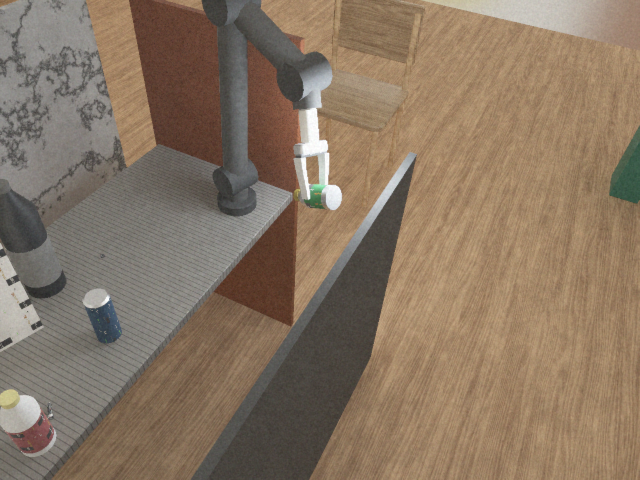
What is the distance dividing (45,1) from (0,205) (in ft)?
2.157

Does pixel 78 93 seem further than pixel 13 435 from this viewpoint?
Yes

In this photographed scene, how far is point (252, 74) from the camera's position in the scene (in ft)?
4.487

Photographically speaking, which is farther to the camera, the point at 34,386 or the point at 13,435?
the point at 34,386

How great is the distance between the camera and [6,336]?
3.655ft

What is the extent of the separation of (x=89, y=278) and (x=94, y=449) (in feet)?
2.264

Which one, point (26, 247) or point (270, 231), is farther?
point (270, 231)

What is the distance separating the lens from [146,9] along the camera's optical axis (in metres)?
1.394

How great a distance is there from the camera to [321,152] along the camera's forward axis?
122.4 cm

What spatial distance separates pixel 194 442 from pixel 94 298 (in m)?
0.812

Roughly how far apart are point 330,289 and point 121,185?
2.870ft

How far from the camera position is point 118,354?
44.81 inches

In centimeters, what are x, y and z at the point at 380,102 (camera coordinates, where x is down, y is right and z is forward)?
(-63.9, 28.1, 241.5)

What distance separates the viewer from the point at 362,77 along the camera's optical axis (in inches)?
101.68

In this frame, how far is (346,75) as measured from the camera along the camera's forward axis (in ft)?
8.490

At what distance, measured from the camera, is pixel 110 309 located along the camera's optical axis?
3.601 feet

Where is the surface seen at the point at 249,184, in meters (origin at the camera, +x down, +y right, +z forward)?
(-0.155, -0.196, 1.447)
